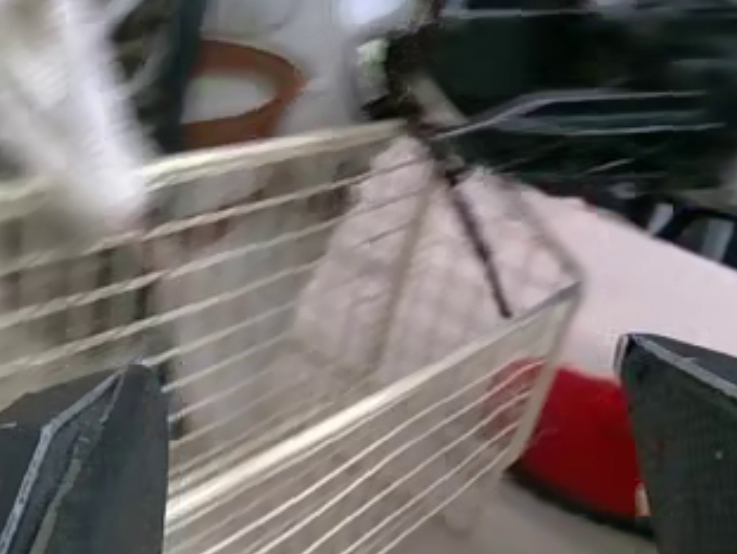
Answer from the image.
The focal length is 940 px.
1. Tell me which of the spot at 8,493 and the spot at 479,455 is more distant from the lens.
The spot at 479,455
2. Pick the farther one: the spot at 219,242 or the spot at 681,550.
The spot at 219,242
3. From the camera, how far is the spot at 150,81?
25.9 cm
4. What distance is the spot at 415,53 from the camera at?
26.0 cm
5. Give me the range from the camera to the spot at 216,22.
25.5 cm
